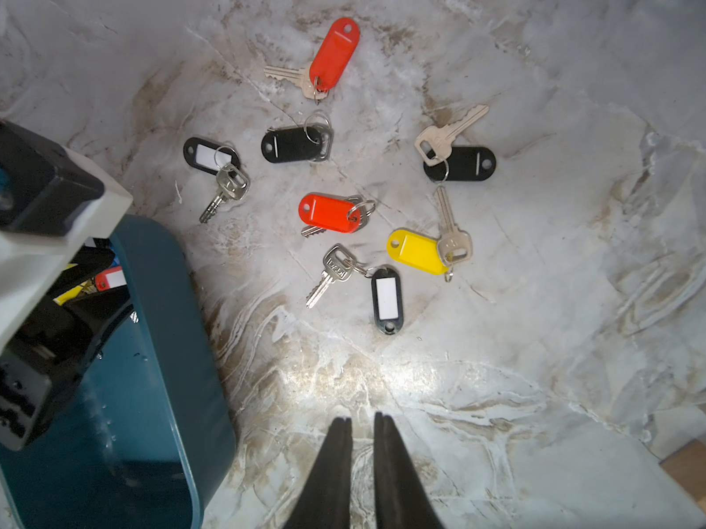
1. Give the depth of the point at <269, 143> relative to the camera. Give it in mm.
Approximately 228 millimeters.
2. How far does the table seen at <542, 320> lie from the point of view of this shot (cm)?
Approximately 20.7 centimeters.
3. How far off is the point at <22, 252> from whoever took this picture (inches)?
Approximately 4.8 inches.
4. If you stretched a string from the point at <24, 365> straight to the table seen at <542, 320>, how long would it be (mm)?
Approximately 298 millimeters.
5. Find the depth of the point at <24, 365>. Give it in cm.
Approximately 14.7 centimeters.
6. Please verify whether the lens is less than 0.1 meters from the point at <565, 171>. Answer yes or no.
No.
